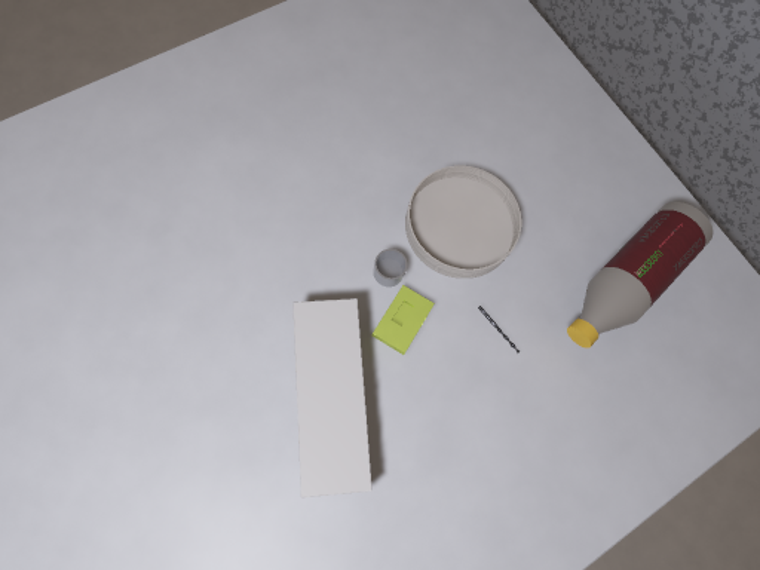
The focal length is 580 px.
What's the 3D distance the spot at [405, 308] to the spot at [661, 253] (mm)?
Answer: About 276 mm.
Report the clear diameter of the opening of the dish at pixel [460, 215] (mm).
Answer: About 125 mm.
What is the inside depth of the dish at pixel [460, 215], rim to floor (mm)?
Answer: About 25 mm.
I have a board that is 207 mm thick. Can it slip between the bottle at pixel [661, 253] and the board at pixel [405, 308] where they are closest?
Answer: No.
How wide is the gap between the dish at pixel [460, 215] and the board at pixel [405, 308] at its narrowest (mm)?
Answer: About 37 mm.
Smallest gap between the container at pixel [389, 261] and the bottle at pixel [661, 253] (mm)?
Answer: About 181 mm.
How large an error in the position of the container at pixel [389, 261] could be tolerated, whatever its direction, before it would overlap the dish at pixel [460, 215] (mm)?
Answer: About 21 mm.
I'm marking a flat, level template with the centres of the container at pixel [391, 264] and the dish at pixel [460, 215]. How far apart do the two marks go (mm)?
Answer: About 103 mm.
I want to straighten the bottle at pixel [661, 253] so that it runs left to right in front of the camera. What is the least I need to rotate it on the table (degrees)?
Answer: About 44°.
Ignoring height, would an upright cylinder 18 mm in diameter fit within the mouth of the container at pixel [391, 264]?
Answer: Yes.
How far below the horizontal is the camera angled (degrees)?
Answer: About 71°.
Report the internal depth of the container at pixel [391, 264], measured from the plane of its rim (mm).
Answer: About 24 mm.
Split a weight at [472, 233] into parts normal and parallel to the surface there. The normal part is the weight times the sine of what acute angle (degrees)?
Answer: About 90°.
